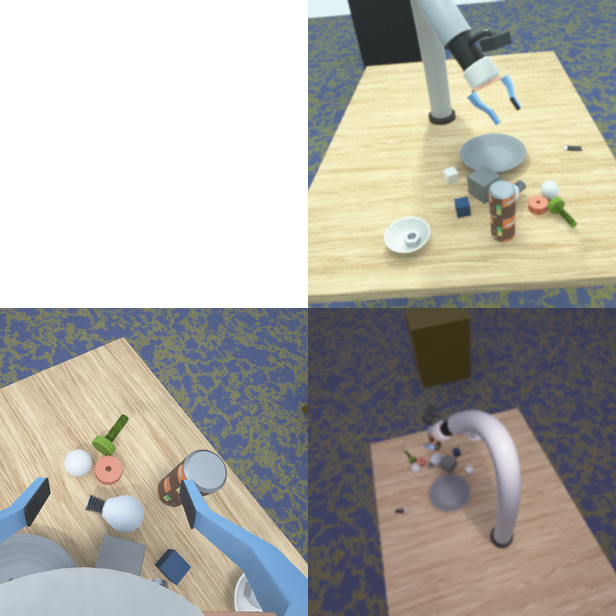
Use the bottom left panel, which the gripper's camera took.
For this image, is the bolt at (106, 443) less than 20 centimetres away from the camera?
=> no
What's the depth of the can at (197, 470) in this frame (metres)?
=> The can at (197, 470) sits about 0.258 metres away.
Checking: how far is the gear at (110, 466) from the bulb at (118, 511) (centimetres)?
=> Roughly 8.3 centimetres.
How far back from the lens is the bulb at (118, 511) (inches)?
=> That's 11.9 inches.
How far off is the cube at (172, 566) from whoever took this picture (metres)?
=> Looks like 0.316 metres.
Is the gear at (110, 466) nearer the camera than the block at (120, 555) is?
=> no
